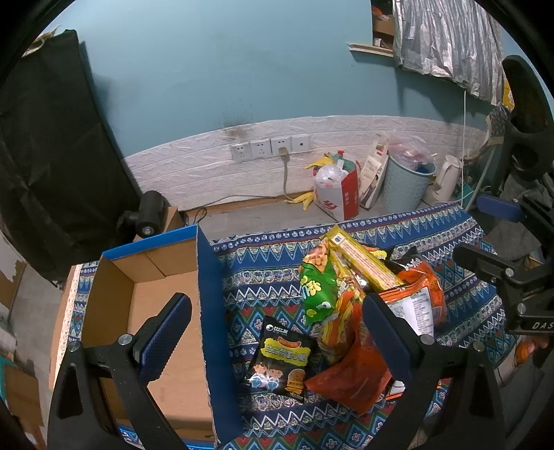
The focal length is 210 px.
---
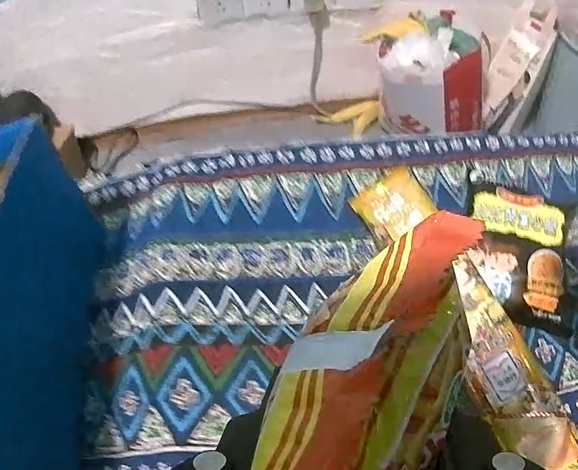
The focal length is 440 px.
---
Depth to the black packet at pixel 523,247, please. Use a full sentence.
From the lens, the black packet at pixel 523,247 is about 24.5 cm away.
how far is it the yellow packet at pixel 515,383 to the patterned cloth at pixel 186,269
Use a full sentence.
The actual distance between the yellow packet at pixel 515,383 and the patterned cloth at pixel 186,269 is close to 19.8 cm.
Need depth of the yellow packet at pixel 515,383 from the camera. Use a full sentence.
The yellow packet at pixel 515,383 lies at roughly 18.9 cm from the camera.
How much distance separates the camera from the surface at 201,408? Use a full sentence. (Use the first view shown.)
The surface at 201,408 lies at roughly 22.3 cm from the camera.
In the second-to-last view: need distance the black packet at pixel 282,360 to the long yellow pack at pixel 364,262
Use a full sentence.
The long yellow pack at pixel 364,262 lies at a distance from the black packet at pixel 282,360 of about 19.2 cm.
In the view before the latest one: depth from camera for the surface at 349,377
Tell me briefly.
The depth at the surface at 349,377 is 20.8 cm.
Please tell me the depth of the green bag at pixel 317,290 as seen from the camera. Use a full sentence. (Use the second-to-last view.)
The z-distance from the camera to the green bag at pixel 317,290 is 27.4 cm.
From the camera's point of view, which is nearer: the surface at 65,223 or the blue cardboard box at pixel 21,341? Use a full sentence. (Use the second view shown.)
Of the surface at 65,223 and the blue cardboard box at pixel 21,341, nearest the camera position is the blue cardboard box at pixel 21,341.
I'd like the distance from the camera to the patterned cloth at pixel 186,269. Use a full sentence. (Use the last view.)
The distance between the lens and the patterned cloth at pixel 186,269 is 26.4 cm.
